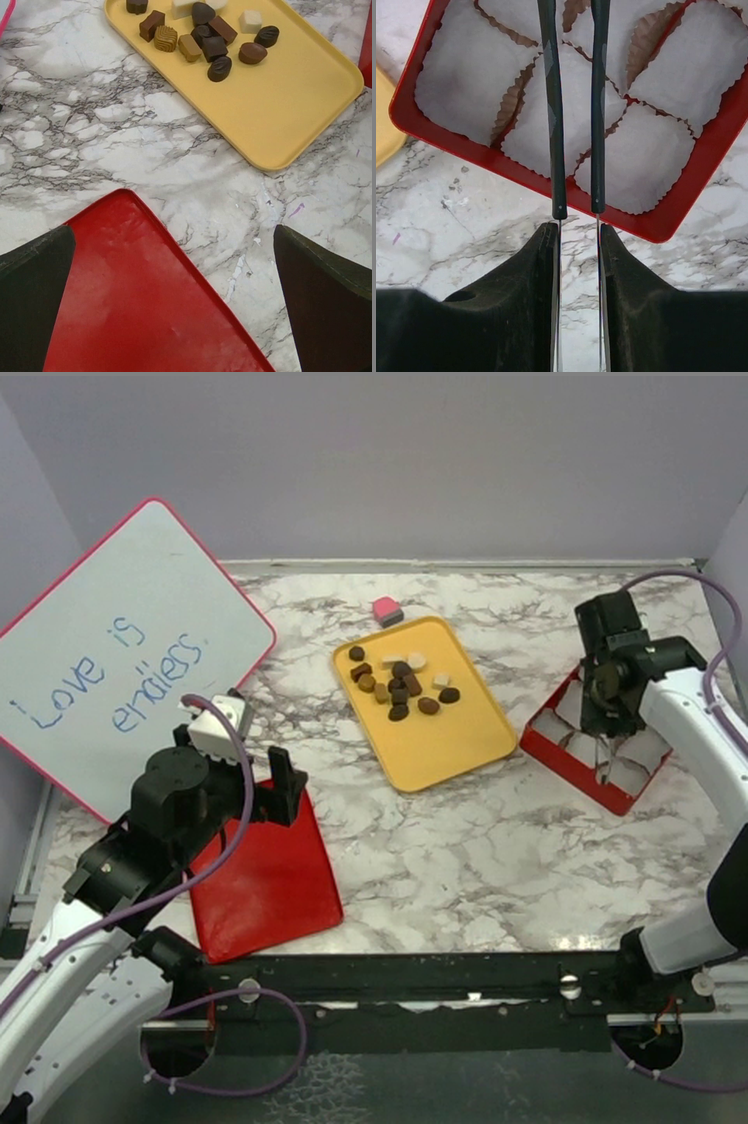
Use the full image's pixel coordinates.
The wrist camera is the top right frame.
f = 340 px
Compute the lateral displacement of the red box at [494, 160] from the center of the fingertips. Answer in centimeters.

Left by 5.9 cm.

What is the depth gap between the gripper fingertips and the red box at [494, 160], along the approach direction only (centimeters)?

7.4 cm.

